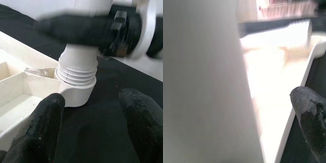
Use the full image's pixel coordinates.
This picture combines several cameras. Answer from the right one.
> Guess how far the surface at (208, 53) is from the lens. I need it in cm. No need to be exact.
7 cm
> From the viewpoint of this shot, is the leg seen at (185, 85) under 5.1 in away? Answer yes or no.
Yes
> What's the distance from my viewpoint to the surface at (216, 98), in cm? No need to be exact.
11 cm
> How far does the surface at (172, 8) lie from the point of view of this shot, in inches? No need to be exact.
2 in
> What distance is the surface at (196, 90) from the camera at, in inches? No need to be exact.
4 in
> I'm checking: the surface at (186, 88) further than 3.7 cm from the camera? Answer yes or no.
Yes
